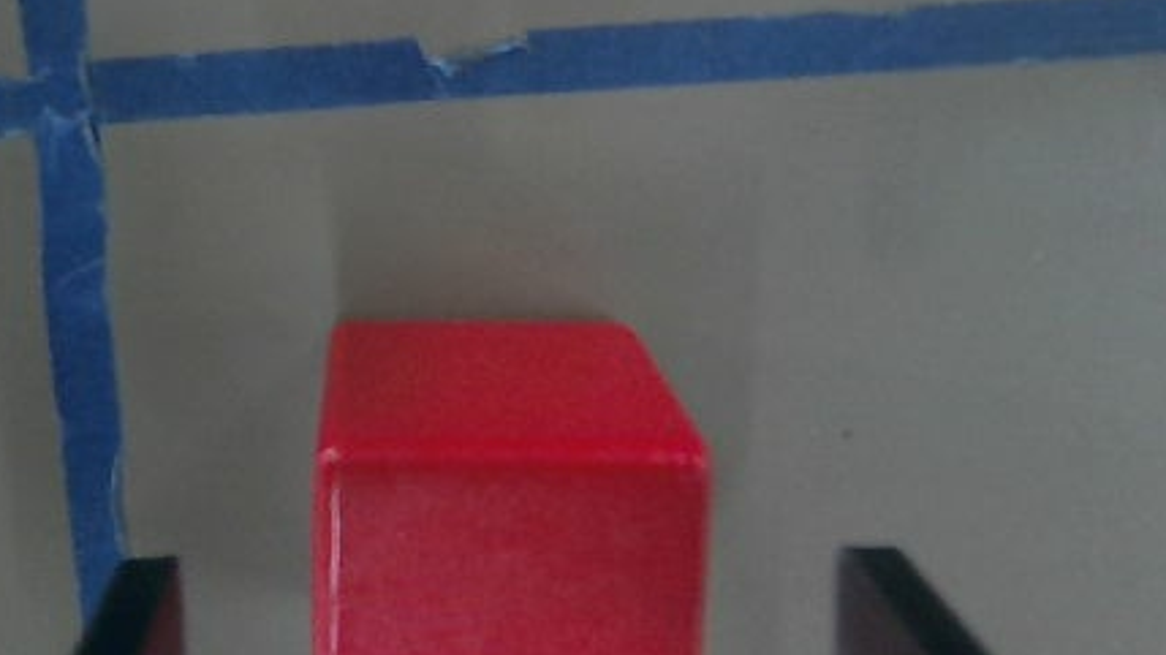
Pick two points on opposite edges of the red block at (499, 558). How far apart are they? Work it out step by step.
Actual size ≈ 4.9 cm
Edges: (316, 558), (705, 558)
Size in the image = 705 - 316 = 389 px
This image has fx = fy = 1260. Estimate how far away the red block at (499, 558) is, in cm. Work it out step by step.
Depth = focal length * actual size / size in the image = 1260 * 4.9 / 389 = 15.9 cm
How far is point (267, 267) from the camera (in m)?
0.197
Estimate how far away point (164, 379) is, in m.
0.200
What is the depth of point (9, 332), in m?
0.197
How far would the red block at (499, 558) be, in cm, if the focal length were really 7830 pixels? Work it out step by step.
Depth = focal length * actual size / size in the image = 7830 * 4.9 / 389 = 98.6 cm
